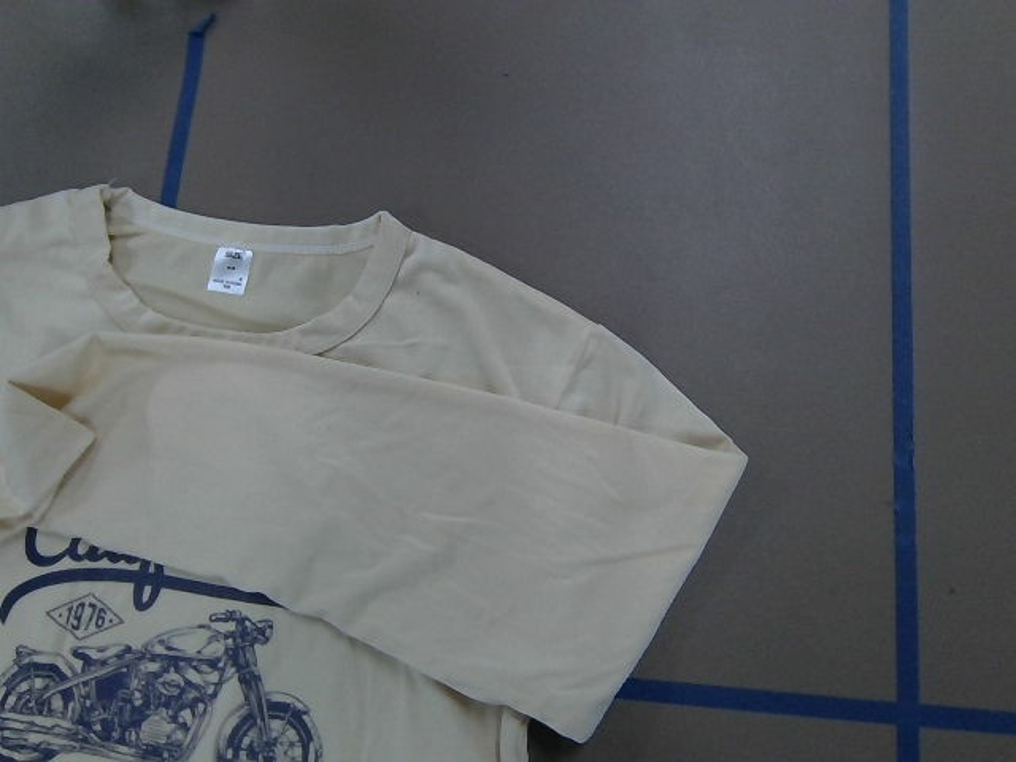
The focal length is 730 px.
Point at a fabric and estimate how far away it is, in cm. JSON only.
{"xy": [488, 492], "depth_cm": 36.5}
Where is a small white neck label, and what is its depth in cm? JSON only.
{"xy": [230, 269], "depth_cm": 40.5}
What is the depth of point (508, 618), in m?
0.348
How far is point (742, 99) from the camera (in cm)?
40.3
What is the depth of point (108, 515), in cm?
38.0
